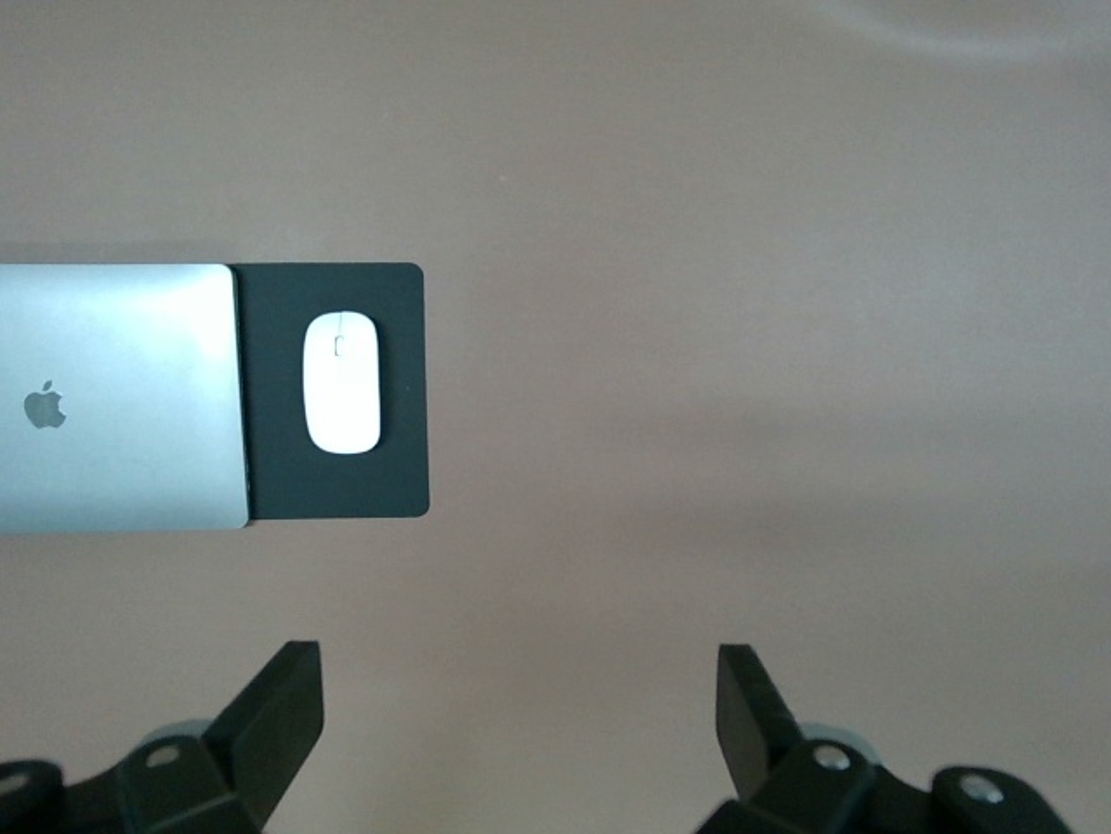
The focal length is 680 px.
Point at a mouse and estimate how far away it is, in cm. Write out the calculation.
Position in the image: (341, 339)
Opposite edges: (341, 311), (341, 454)
Span in pixels = 454 − 311 = 143 px
Real span ≈ 11.4 cm
Depth = focal length × real span ÷ span in pixels = 680 × 11.4 ÷ 143 = 54.2 cm
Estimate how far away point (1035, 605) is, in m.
0.614
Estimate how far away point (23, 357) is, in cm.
51.7
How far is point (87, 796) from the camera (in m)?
0.103
